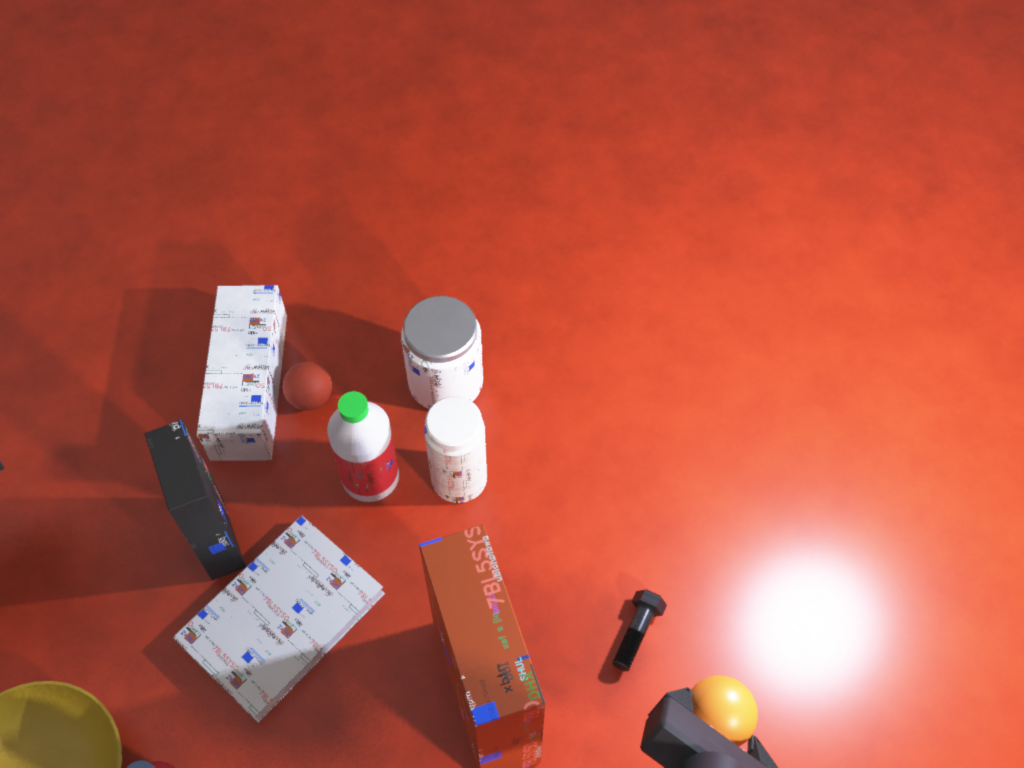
Q: The ball seen at (726, 707) closer than the box seen at (243, 374)?
A: Yes.
Q: camera distance: the point at (967, 234) less than the jar seen at (442, 350)?
A: No.
Q: Looking at this photo, what's the depth of the point at (268, 293)? In cm, please.
A: Roughly 139 centimeters.
